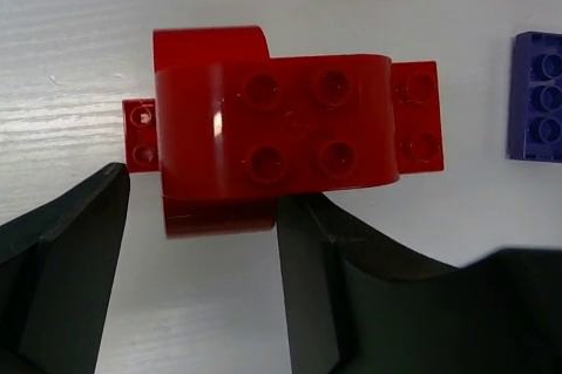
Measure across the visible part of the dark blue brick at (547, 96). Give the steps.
Actual span ≈ 6.4 cm
Endpoints: (544, 161), (551, 34)
Span in pixels = √((551 − 544)² + (161 − 34)²) = 127 px
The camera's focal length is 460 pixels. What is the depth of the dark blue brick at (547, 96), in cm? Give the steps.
Depth = focal length × actual span / span in pixels = 460 × 6.4 / 127 = 23.2 cm
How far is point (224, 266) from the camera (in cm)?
21.7
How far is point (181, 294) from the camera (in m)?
0.215
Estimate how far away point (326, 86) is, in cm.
10.3
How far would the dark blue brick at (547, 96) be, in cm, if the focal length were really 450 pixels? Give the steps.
Depth = focal length × actual span / span in pixels = 450 × 6.4 / 127 = 22.7 cm
